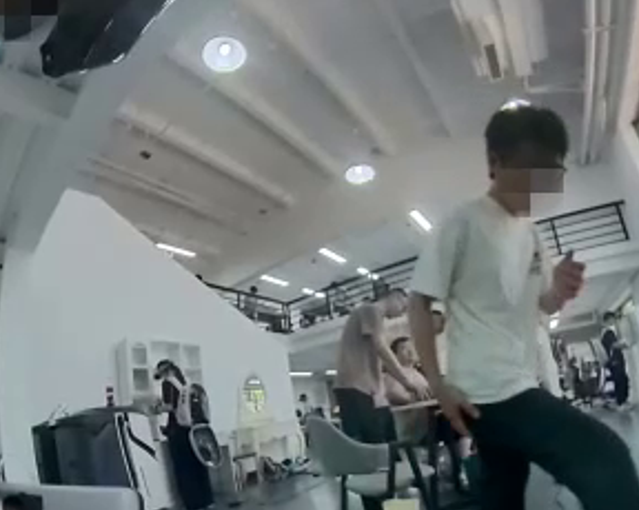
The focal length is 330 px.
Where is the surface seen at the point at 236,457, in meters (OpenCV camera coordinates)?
(-1.223, 2.508, 3.917)

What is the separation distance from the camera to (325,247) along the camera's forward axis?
912.6 centimetres

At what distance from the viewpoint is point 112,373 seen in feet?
11.650

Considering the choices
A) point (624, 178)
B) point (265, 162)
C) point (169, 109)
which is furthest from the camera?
point (265, 162)

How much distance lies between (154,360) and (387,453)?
357.4 centimetres

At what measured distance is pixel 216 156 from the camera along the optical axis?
7596 mm

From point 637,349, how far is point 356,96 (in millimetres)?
6754

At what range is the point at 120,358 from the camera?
3678mm

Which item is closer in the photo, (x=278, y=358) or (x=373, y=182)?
(x=278, y=358)

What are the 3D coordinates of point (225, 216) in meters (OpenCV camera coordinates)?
(-2.420, -1.037, 9.249)

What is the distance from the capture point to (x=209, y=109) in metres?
6.741

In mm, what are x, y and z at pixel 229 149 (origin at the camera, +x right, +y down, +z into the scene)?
(-1927, -2261, 7663)

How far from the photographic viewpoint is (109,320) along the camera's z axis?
3.811 m

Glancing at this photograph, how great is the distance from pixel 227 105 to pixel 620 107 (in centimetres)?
667.4

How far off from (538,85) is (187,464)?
24.051 feet

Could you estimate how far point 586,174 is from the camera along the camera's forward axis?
17.838 ft

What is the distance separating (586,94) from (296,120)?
5.183 meters

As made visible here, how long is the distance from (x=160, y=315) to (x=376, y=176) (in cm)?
560.4

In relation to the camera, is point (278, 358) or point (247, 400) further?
point (278, 358)

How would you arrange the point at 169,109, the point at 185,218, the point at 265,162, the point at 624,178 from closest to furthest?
the point at 624,178 < the point at 169,109 < the point at 265,162 < the point at 185,218

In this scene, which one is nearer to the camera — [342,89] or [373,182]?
[342,89]

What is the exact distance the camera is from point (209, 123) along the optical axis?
7008mm

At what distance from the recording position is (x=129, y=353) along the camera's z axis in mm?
3696
